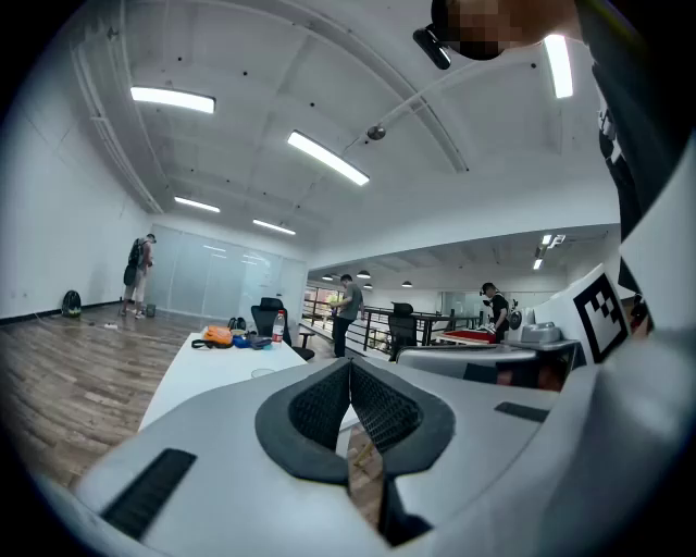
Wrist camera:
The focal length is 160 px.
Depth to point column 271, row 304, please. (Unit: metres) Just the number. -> 2.084
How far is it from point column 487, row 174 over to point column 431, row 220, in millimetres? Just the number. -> 1236
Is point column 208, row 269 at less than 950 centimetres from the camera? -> yes
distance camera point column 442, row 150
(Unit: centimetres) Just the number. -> 198.2
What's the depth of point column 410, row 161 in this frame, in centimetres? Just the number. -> 261.7
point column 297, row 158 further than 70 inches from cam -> yes
